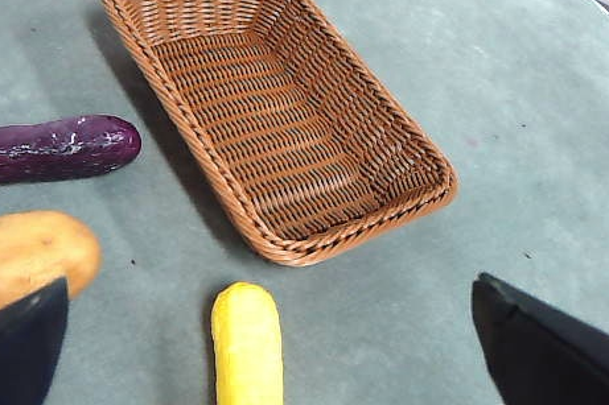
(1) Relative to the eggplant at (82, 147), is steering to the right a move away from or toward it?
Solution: Away from
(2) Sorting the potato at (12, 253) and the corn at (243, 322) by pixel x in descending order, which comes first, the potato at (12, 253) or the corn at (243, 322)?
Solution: The corn
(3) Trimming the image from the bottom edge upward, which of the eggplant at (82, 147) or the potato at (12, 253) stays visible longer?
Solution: The eggplant
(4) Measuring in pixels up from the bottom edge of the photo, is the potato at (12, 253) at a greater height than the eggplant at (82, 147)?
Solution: No
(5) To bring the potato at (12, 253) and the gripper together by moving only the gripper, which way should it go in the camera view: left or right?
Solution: Left
